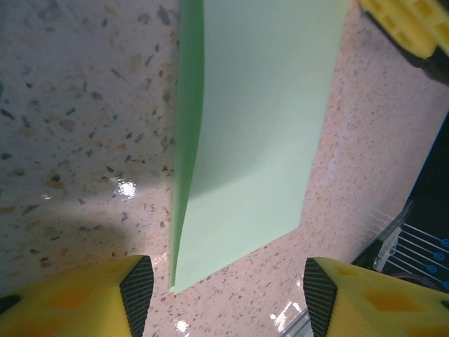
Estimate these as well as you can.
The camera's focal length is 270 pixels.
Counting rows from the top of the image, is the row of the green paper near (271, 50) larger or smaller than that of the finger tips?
Smaller
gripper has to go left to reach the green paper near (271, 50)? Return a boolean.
False
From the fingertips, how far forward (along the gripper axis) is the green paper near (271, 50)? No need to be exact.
About 2 inches
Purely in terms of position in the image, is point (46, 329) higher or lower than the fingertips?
Lower
